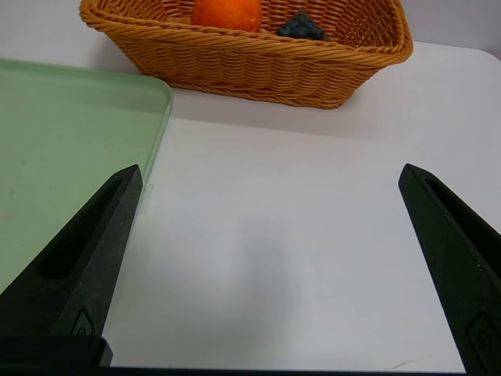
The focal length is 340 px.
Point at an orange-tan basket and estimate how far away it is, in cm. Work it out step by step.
Pixel: (261, 66)
Opposite edges: (126, 54), (410, 54)
Span in pixels = 410 - 126 = 284 px
True span ≈ 25.9 cm
Depth = focal length × true span / span in pixels = 340 × 25.9 / 284 = 31.0 cm
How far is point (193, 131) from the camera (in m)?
0.338
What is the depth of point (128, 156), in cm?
31.0
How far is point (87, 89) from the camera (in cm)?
35.9
